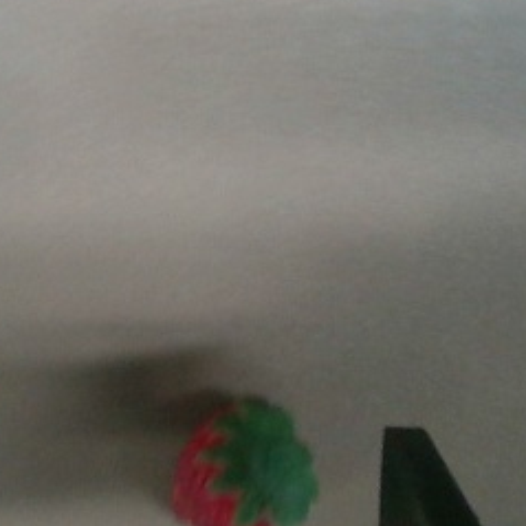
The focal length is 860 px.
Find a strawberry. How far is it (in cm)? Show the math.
Position in the image: (245, 483)
Opposite edges: (188, 445), (308, 505)
Span in pixels = sqrt((308 - 188)**2 + (505 - 445)**2) = 134 px
Physical span ~ 2.9 cm
Distance = focal length * physical span / span in pixels = 860 * 2.9 / 134 = 18.6 cm
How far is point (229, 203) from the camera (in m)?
0.194
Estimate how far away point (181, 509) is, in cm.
18.8
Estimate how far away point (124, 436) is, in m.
0.201
